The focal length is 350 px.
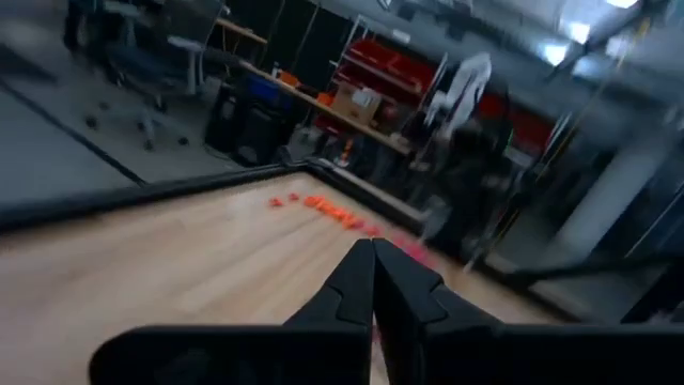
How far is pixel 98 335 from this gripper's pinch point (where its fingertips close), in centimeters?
24.7

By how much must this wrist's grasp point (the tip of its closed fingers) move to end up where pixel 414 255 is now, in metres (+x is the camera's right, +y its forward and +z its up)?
(0.121, 0.543, -0.092)

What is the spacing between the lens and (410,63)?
3.180 metres

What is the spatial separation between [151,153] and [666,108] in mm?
4710

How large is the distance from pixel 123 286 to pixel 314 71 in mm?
3379

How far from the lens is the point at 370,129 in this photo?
8.322ft

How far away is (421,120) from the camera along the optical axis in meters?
2.837

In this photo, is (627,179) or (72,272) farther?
(627,179)

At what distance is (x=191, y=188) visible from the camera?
0.480 meters

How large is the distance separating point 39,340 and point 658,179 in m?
4.873

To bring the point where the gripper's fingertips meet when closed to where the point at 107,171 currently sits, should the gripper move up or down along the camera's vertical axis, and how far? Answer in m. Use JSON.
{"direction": "up", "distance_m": 0.143}

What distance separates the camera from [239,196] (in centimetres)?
54.8

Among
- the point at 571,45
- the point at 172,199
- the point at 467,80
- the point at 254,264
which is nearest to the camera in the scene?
the point at 254,264

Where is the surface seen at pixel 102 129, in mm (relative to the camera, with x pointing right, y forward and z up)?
(-1451, 2050, 396)

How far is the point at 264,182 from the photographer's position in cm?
64.6

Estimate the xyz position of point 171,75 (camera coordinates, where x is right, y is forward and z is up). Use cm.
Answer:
(-101.3, 201.2, 70.6)

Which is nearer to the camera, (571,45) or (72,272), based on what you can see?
(72,272)

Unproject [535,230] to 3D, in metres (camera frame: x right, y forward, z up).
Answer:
(2.198, 3.957, -0.394)

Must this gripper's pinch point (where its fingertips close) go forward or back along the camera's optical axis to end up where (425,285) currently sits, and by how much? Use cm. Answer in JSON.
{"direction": "back", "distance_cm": 3.7}

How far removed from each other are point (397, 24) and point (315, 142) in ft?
5.591

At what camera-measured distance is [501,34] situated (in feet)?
11.664

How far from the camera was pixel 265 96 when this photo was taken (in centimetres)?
263.7

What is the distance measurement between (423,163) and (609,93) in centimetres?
405.4

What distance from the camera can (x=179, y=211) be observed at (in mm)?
436

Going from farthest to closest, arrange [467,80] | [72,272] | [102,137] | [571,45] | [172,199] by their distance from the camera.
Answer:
[571,45] → [467,80] → [102,137] → [172,199] → [72,272]

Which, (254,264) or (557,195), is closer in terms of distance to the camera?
(254,264)

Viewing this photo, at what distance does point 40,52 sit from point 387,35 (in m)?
2.955
